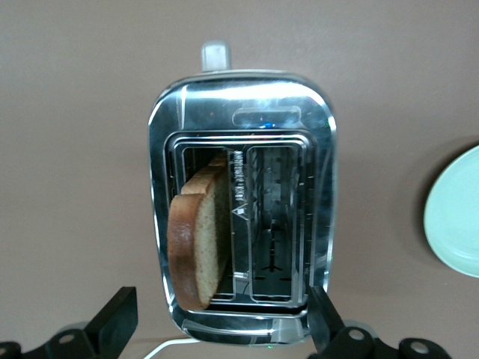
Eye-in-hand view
tell me up or down in the wrist image to point at the toaster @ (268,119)
Tell me briefly.
Answer:
Needs to go up.
How much should the hand move in the plane perpendicular to the gripper's axis to point right at the plate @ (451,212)? Answer in a sentence.
Answer:
The move is 297 millimeters right and 1 millimeter up.
My fingers vs the toaster: how far apart, left to right? Tell me briefly.
Answer:
Just about 30 millimeters right.
What's the z-distance of the plate from the camera? Tell me briefly.
Answer:
About 393 millimeters from the camera.
